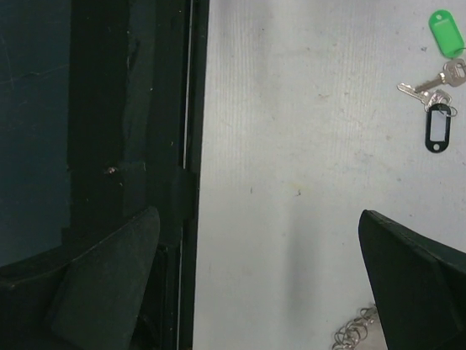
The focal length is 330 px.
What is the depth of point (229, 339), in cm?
36.1
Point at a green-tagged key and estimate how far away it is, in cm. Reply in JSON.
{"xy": [443, 26], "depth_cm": 32.1}
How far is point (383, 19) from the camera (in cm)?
33.0
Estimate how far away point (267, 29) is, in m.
0.34
